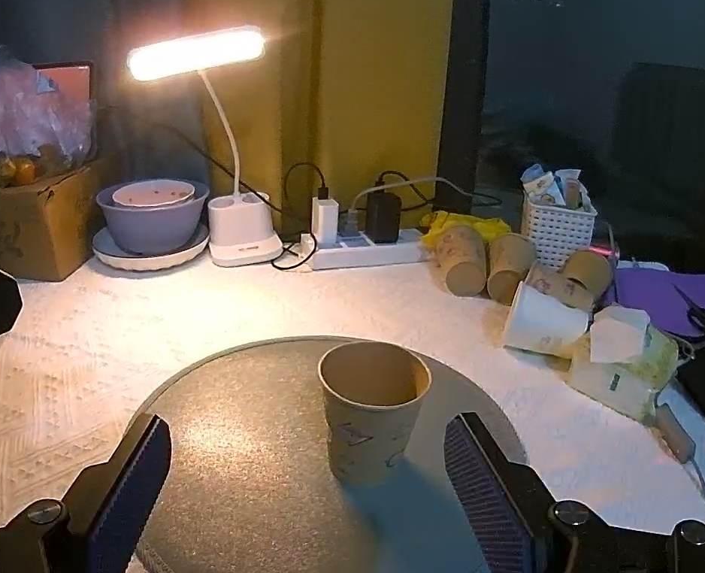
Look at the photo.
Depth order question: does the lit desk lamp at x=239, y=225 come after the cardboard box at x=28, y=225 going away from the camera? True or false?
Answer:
True.
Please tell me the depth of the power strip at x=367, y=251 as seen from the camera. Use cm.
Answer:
Approx. 64 centimeters.
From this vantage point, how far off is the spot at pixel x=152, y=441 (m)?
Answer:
Approx. 0.10 meters.
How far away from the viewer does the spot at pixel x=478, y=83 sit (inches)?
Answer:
Approx. 25 inches.
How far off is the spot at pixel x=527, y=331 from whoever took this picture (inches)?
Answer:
Approx. 18 inches.
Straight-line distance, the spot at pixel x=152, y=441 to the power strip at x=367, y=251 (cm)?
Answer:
Approx. 55 centimeters.
